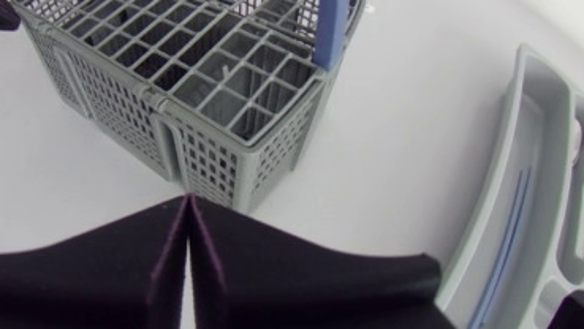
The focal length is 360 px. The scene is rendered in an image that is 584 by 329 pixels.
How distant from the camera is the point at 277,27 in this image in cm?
19.1

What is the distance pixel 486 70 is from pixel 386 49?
5.65 inches

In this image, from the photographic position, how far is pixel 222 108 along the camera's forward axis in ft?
0.553

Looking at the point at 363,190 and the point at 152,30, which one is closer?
the point at 152,30

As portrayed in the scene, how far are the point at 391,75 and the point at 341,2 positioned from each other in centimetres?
22.9

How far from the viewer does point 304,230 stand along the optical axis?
0.879ft

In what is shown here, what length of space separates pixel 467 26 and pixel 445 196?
0.900 feet

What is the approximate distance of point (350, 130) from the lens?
318 millimetres

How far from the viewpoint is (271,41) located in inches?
7.39

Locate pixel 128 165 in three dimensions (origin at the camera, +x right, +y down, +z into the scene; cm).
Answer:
(-12.9, 0.3, 26.7)

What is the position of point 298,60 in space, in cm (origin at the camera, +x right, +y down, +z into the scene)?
(0.4, -5.2, 17.8)

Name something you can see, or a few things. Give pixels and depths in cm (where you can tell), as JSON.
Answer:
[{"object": "organizer", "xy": [564, 206]}, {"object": "basket", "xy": [193, 30], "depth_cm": 19.2}]

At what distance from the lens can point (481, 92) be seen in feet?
1.227

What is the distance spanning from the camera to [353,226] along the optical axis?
27.6 cm

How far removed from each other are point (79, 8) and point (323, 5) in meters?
0.152

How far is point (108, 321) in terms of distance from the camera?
0.035 meters

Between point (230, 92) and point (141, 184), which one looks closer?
point (230, 92)

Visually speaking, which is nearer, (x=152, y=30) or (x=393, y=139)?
(x=152, y=30)
